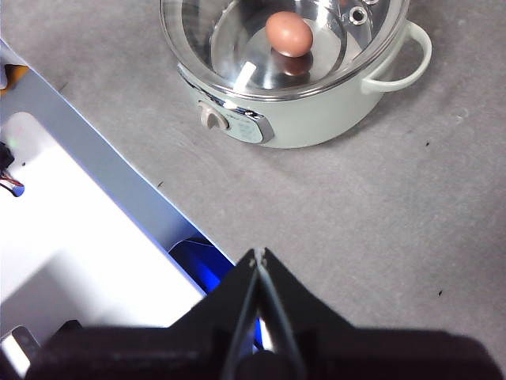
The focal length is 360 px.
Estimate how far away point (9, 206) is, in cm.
48.9
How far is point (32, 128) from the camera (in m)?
0.529
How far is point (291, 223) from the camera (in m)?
0.421
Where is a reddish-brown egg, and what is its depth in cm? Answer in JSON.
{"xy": [288, 32], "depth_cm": 38.3}
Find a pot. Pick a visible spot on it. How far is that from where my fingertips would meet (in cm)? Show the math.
Where the fingertips would meet: at (258, 257), depth: about 13.4 cm
Pot: at (317, 126), depth: about 36.8 cm
Forward = object depth - fingertip depth = 36.8 - 13.4 = 23.4 cm
Right of the fingertips: about 6.0 cm
Down from the fingertips: about -9.1 cm
Distance = sqrt(forward^2 + right^2 + down^2) = sqrt(23.4^2 + 6.0^2 + (-9.1)^2) = 25.8 cm
